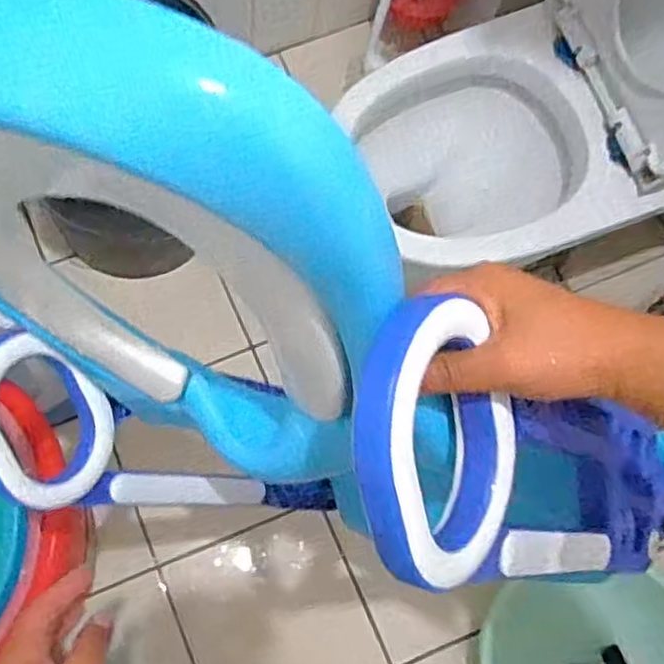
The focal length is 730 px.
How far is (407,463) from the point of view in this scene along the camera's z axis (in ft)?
1.038

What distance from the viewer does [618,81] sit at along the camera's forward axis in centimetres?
108.2

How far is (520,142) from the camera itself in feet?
3.987

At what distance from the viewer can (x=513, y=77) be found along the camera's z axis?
3.936 feet

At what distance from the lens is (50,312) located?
0.504 metres

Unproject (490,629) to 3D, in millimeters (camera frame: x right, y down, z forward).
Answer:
(257, 502, 1238)

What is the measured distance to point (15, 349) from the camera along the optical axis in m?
0.519

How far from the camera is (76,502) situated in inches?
22.51

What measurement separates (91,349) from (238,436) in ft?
0.416

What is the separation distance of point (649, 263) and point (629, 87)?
507mm

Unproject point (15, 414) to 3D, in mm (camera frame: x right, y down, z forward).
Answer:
(-381, 100, 822)

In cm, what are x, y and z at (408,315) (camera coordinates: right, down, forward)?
(3.2, -0.6, 33.5)

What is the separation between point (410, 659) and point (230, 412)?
871 mm

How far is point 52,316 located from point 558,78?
35.66 inches

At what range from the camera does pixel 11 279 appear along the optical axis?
47.7 centimetres

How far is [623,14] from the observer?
3.467ft
